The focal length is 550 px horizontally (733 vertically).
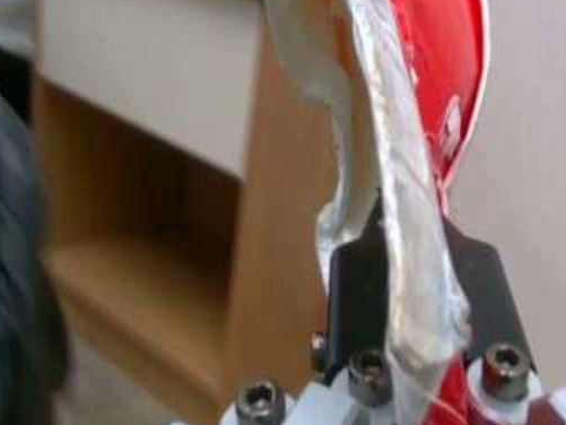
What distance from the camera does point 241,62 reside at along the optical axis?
608mm

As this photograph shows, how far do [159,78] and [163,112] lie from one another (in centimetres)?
3.0

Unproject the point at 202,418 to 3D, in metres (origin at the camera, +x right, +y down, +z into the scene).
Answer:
(-0.102, 0.201, 0.720)

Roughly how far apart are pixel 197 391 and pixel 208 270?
24.3 centimetres

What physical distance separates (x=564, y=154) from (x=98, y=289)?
689 millimetres

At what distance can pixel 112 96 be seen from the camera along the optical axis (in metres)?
0.730

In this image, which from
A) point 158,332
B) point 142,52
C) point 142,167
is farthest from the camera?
point 142,167

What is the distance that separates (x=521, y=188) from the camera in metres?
0.766

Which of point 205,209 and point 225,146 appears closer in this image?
point 225,146

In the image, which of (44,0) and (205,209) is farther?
(205,209)

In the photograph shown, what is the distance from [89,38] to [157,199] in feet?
1.094

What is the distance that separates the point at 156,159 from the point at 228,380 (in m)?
0.428

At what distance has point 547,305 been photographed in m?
0.758

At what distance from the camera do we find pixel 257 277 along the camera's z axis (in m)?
0.679

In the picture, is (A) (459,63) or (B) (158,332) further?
(B) (158,332)

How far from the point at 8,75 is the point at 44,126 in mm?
106

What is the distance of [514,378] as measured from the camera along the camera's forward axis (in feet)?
0.290

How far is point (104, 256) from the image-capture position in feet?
3.019

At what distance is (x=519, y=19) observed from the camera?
74.7 centimetres

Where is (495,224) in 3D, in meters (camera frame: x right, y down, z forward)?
(0.320, 0.013, 0.793)

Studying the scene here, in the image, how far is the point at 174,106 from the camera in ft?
2.198

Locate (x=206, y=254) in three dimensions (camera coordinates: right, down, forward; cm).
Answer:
(-13.2, 5.7, 98.5)

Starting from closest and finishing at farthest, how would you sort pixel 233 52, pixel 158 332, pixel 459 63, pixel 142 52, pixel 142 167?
pixel 459 63
pixel 233 52
pixel 142 52
pixel 158 332
pixel 142 167
